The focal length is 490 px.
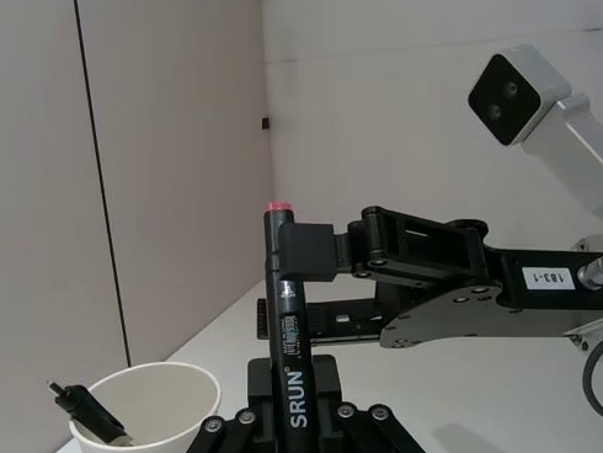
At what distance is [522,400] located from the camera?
0.498 meters

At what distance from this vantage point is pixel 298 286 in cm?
17.0

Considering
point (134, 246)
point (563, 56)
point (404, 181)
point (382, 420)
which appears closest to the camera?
point (382, 420)

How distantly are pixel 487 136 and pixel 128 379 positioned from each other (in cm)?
56.8

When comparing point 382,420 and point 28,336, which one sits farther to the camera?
point 28,336

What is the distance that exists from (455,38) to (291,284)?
0.607 meters

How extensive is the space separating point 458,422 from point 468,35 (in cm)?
48.9

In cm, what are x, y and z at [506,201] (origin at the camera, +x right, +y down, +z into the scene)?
(28.9, -3.6, 70.0)

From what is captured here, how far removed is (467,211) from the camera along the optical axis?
2.380ft

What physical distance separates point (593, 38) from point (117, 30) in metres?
0.565

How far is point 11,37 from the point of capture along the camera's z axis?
1.204 feet

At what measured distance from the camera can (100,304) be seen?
0.477 m

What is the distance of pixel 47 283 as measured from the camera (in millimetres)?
414

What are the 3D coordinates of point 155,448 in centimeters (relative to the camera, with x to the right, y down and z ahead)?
(-7.9, 12.0, 26.0)

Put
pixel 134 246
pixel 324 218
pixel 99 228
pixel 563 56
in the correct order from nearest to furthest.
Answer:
pixel 99 228 → pixel 134 246 → pixel 563 56 → pixel 324 218

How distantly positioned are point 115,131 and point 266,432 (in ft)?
1.358

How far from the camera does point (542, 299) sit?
21.7 cm

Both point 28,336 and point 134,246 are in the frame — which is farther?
point 134,246

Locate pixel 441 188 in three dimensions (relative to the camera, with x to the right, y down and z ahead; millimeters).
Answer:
(206, -56, 729)

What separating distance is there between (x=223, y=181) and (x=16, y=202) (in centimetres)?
33.8

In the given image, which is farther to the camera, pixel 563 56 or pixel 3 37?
pixel 563 56

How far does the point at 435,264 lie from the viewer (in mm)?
184

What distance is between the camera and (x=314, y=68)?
74.9 cm
